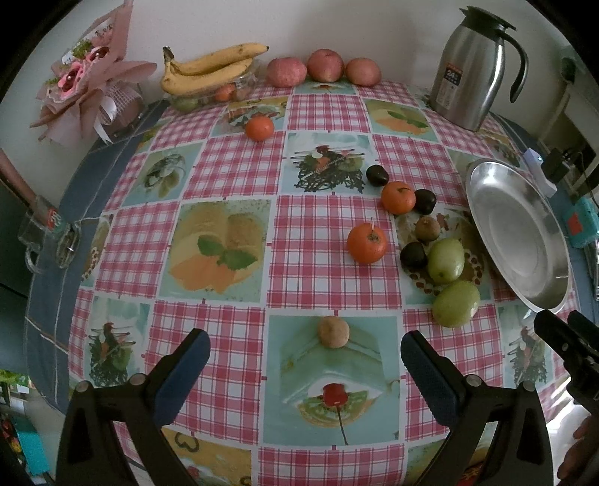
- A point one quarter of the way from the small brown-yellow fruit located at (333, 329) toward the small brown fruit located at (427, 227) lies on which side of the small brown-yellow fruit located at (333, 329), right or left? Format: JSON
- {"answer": "right"}
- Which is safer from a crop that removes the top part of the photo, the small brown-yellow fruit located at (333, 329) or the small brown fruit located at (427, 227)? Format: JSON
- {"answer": "the small brown-yellow fruit"}
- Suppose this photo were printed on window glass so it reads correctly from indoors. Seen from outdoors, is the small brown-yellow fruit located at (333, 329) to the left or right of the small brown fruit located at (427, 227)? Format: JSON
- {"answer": "right"}
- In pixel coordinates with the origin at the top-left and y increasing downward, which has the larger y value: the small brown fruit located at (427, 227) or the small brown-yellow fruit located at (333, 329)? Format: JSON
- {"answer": "the small brown-yellow fruit"}
